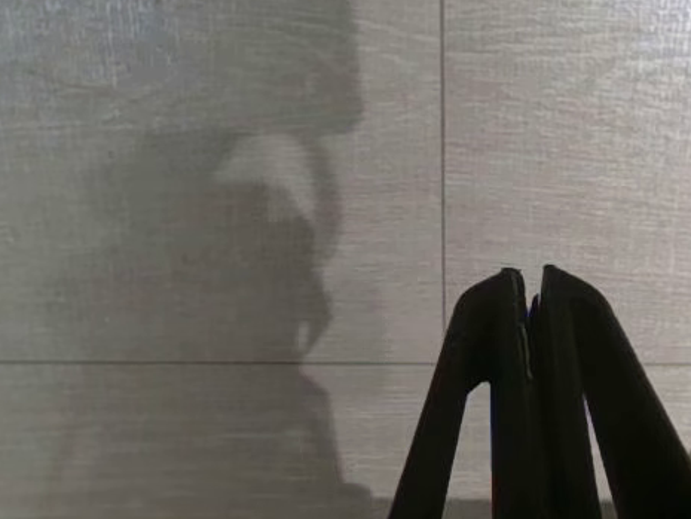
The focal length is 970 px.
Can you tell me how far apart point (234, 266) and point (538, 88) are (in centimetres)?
15.7

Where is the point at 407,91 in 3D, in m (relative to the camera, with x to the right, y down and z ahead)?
(0.027, -0.070, 0.415)

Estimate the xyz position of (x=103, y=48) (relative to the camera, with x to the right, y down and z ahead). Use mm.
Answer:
(-99, -87, 424)

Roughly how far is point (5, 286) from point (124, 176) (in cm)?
8.1

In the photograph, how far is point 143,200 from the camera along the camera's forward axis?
1.457ft

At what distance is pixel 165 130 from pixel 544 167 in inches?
6.44

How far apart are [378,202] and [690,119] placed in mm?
138

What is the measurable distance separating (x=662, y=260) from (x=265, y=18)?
20.0 centimetres

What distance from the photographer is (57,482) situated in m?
0.501

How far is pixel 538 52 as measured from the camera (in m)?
0.403

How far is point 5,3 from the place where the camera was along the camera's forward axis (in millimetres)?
424

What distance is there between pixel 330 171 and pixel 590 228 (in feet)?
0.383

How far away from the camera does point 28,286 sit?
465mm

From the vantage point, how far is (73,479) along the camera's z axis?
499 millimetres

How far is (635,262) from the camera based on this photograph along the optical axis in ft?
1.400

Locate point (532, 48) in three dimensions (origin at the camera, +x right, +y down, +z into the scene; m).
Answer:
(0.078, -0.087, 0.403)

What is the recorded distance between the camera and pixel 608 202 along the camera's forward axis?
0.420 meters

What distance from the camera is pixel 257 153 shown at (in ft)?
1.415
